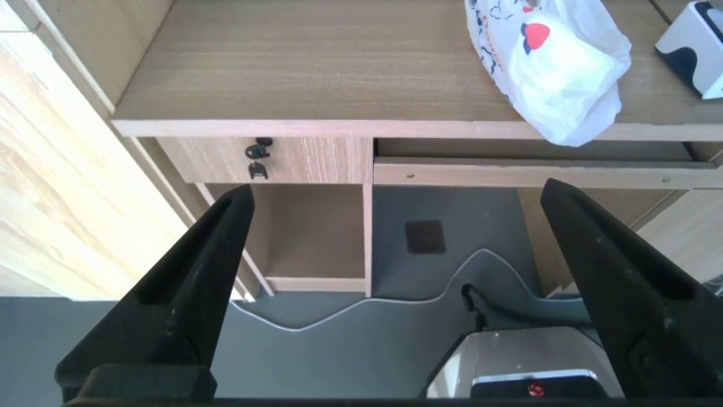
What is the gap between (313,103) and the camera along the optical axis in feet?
1.501

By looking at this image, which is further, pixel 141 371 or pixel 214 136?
pixel 214 136

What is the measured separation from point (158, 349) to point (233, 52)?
1.722 ft

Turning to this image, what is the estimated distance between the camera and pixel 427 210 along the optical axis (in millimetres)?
1202

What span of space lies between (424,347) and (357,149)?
2.177ft

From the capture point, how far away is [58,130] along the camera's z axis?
18.30 inches

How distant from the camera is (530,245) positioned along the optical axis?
3.713ft

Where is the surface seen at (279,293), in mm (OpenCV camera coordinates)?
(-225, 233, 1057)

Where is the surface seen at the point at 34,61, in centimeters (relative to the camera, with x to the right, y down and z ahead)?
(-33.6, -15.5, 38.4)

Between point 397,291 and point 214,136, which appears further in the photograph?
point 397,291

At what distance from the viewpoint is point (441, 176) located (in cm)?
55.5

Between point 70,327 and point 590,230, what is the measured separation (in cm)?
128.3

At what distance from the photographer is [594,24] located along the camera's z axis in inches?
19.63

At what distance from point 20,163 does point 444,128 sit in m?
0.582

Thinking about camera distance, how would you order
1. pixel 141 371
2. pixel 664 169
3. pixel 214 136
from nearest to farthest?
pixel 141 371
pixel 214 136
pixel 664 169

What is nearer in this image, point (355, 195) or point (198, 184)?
point (198, 184)

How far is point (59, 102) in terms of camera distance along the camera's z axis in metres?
0.427

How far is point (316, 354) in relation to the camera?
3.171 feet

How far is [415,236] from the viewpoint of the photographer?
1.150 m

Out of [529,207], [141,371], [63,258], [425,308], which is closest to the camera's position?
[141,371]

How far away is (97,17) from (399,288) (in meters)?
0.879

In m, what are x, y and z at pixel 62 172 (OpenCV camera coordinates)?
(-0.427, -0.057, 0.534)

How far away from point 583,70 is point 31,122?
0.625 metres
